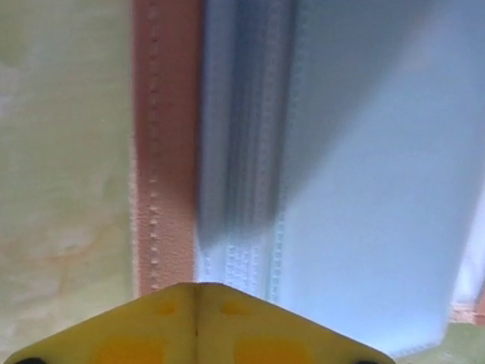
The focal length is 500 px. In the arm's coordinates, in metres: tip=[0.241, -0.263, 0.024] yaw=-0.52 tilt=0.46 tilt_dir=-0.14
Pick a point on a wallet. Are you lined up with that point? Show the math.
Wallet: at (363, 115)
Where the gripper would land: (188, 266)
Offset right in the picture ≈ 0.034 m
Offset up in the picture ≈ 0.030 m
Picture right, in the arm's axes = (cos(yaw), sin(yaw)) = (cos(-0.52), sin(-0.52)) = (0.868, -0.497)
Picture up, in the arm's axes = (-sin(yaw), cos(yaw)) = (0.497, 0.868)
Move = offset right × picture right + offset up × picture up = 0.034 × (0.868, -0.497) + 0.030 × (0.497, 0.868) = (0.044, 0.009) m
Target = tip + move = (0.241, -0.263) + (0.044, 0.009) = (0.285, -0.254) m
Distance to move = √(0.044² + 0.009²) = 0.045 m
Lined up (within 0.02 m)? 0.045 ≥ 0.02, so no
